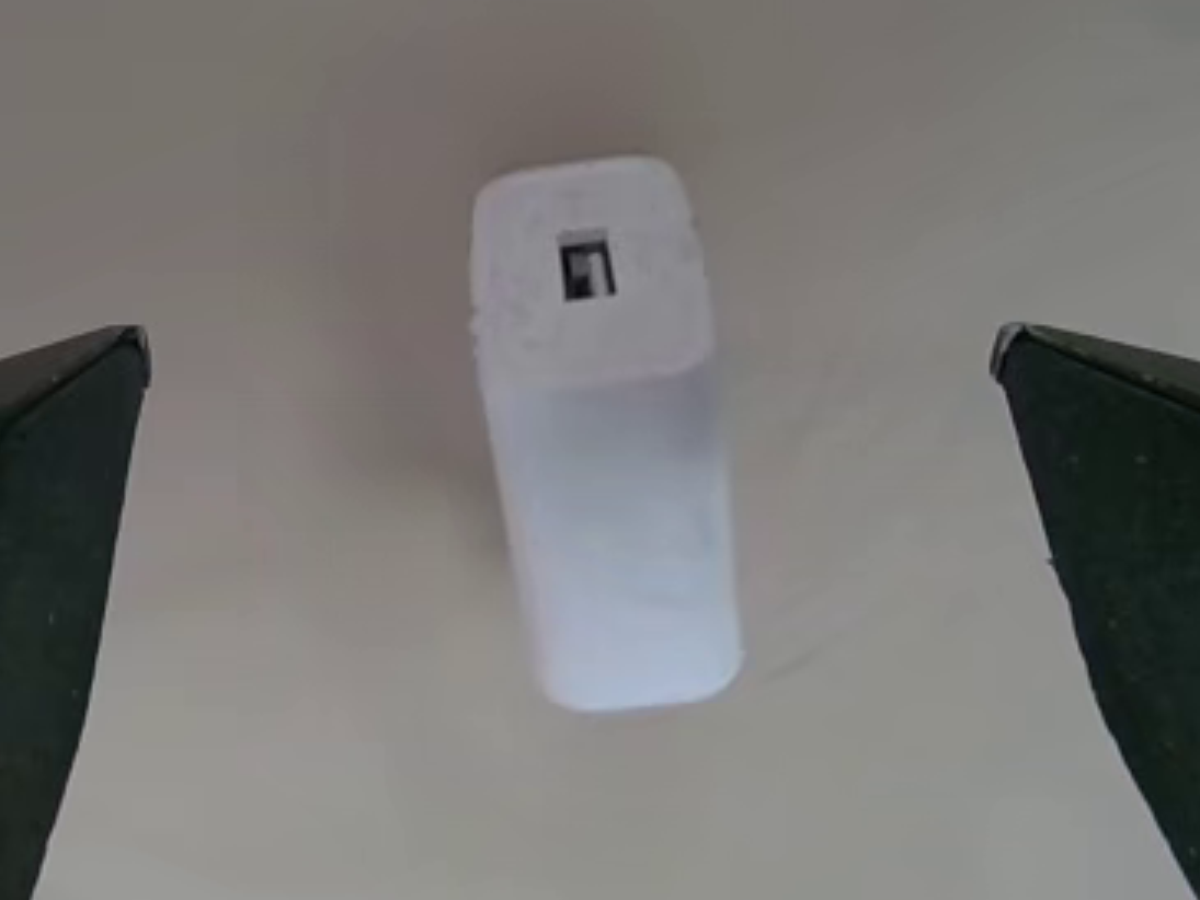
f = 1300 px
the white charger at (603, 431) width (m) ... 0.020
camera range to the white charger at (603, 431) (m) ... 0.113
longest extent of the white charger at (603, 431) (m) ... 0.053
